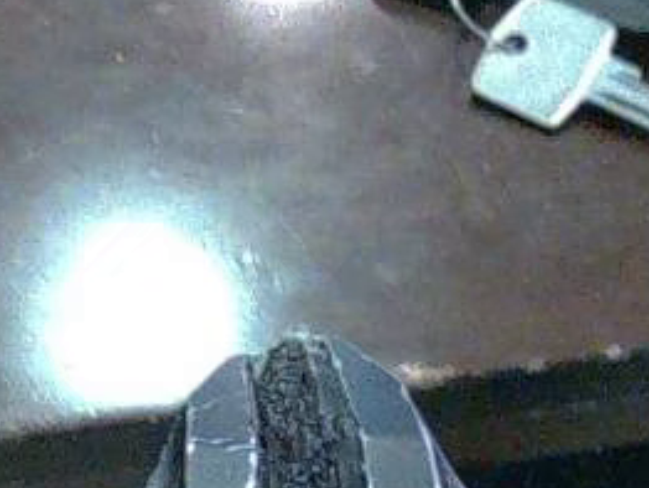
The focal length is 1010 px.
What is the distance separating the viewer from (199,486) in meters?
0.079

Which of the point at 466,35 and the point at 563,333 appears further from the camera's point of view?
the point at 466,35

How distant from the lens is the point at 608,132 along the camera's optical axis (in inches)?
7.02

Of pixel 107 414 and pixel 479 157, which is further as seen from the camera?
pixel 479 157

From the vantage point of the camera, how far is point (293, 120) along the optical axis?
0.181 metres

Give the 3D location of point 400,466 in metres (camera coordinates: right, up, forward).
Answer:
(0.006, -0.018, 0.083)

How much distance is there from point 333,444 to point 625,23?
12.8 centimetres

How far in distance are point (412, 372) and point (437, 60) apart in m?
0.067

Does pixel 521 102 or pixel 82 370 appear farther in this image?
pixel 521 102

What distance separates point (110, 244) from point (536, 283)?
67 mm

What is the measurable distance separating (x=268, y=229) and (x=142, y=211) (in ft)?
0.071

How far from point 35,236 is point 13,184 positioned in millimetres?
13

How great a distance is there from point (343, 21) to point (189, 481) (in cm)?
13.4

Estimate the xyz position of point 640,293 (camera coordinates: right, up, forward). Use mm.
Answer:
(46, -8, 157)

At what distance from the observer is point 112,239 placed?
16.3 cm

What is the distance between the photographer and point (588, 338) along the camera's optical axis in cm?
15.2

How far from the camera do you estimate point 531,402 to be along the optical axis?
15.4cm

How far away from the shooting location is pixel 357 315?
0.507ft

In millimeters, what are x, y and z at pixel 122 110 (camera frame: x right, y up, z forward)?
(-37, 24, 182)

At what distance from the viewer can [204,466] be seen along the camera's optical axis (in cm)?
8.1

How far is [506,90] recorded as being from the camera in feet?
0.600
